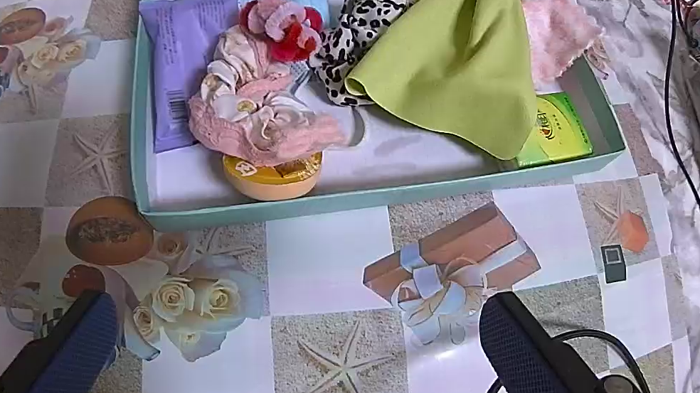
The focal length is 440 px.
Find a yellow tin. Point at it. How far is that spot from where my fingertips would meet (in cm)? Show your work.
Where the fingertips would meet: at (297, 283), depth ~ 12.9 cm
Yellow tin: at (273, 180), depth ~ 20.1 cm
Ahead = object depth - fingertip depth = 20.1 - 12.9 = 7.2 cm
Right of the fingertips ~ -1.1 cm
Down from the fingertips ~ -2.9 cm
Total distance = sqrt(ahead**2 + right**2 + down**2) = sqrt(7.2**2 + (-1.1)**2 + (-2.9)**2) = 7.8 cm
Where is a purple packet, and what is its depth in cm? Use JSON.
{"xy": [181, 62], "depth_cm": 24.2}
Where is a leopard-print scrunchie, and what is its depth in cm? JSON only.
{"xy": [358, 34], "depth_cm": 23.5}
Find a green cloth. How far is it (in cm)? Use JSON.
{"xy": [465, 48], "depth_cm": 23.3}
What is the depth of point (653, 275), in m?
0.217
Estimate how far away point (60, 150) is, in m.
0.246
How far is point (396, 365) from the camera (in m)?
0.200
